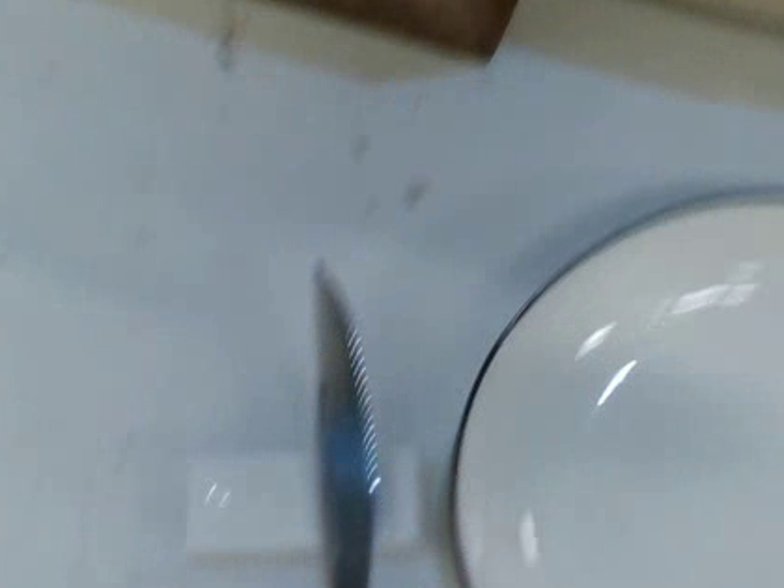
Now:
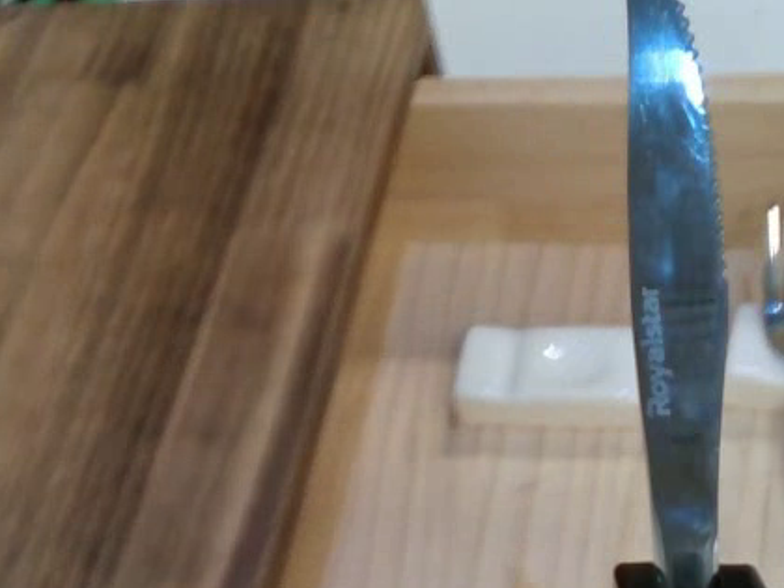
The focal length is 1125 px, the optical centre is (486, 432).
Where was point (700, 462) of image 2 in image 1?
moved
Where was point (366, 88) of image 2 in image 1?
out of view
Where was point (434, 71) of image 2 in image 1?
out of view
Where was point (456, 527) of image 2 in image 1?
out of view
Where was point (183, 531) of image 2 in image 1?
out of view
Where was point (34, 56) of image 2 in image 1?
out of view
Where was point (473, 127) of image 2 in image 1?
out of view
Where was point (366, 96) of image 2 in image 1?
out of view
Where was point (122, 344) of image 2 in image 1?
out of view
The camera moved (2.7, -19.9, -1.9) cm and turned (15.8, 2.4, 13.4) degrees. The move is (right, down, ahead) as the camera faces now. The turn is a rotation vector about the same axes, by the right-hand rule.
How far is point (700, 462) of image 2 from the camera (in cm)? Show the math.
Same point in image 1: it moved, so can't triangulate
Estimated depth ~ 17.2 cm
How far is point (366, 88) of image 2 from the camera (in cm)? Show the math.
Same point in image 1: out of view, so can't triangulate
Estimated depth ~ 45.8 cm
